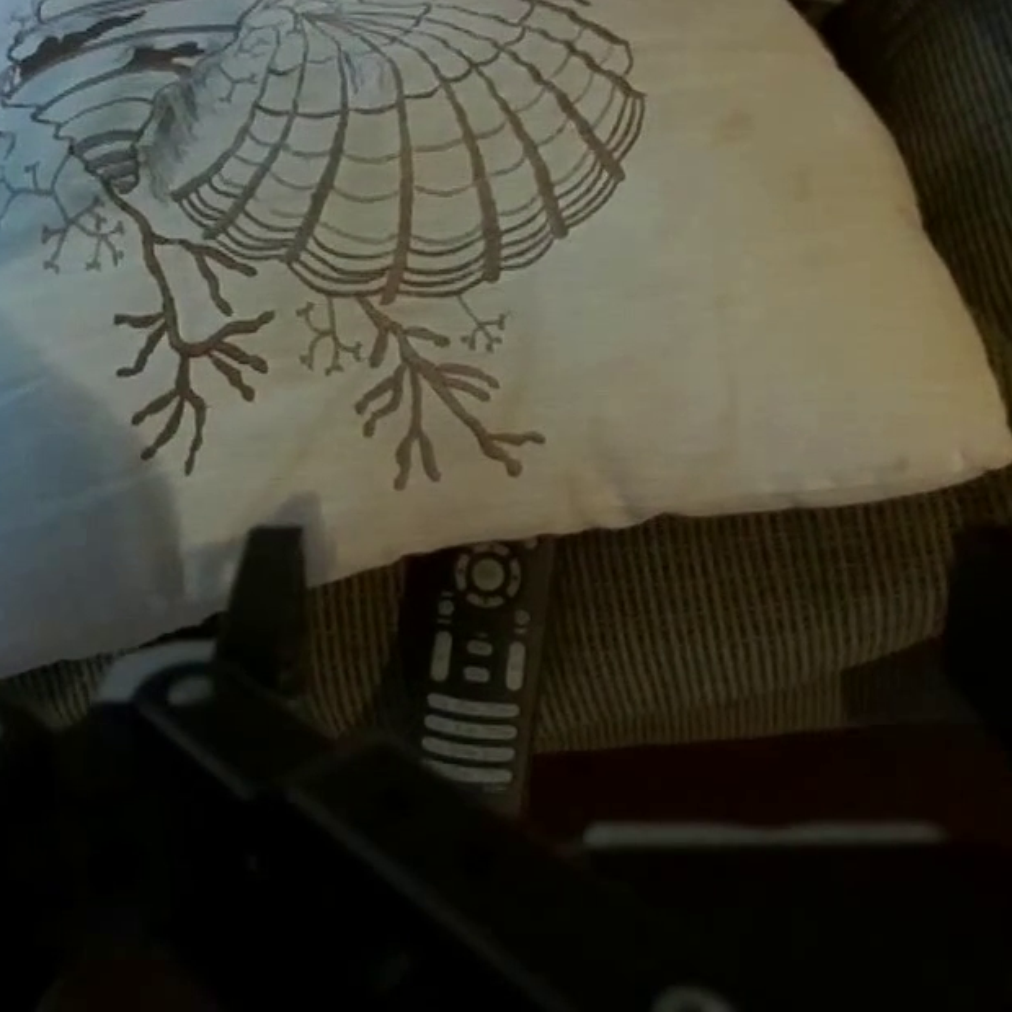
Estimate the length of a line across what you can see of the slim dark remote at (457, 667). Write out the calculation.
Real size ≈ 5.6 cm
Edges: (398, 660), (539, 677)
Apparent size = √((539 - 398)² + (677 - 660)²) = 142 px
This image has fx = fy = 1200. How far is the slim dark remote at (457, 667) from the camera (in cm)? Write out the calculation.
Depth = focal length · real size / apparent size = 1200 · 5.6 / 142 = 47.3 cm
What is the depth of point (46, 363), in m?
0.418
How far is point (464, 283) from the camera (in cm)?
40.9
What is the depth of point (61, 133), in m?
0.450
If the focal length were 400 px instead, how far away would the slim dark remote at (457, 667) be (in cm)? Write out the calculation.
Depth = focal length · real size / apparent size = 400 · 5.6 / 142 = 15.8 cm
